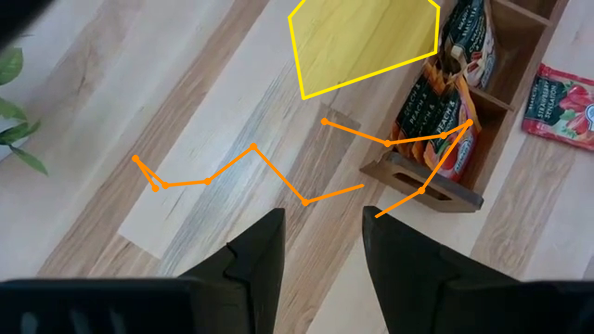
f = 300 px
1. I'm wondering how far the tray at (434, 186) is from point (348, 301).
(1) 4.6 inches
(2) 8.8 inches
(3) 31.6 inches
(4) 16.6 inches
1
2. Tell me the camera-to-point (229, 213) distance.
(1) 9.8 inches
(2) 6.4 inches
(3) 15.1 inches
1
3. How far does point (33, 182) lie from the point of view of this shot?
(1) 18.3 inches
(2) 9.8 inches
2
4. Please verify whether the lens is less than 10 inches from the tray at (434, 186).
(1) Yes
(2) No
1
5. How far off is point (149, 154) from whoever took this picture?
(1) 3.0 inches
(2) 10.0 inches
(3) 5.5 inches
2
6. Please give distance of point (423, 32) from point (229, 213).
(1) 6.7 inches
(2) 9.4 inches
2
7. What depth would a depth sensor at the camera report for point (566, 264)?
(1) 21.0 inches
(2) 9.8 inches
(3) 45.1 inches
2
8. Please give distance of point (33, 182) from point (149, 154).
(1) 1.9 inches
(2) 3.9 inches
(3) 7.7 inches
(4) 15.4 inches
2
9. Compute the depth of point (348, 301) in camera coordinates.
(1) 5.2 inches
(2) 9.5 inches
2
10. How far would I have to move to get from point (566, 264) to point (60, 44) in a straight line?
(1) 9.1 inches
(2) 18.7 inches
2
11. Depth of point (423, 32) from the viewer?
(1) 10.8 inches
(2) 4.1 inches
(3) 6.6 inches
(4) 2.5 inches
1
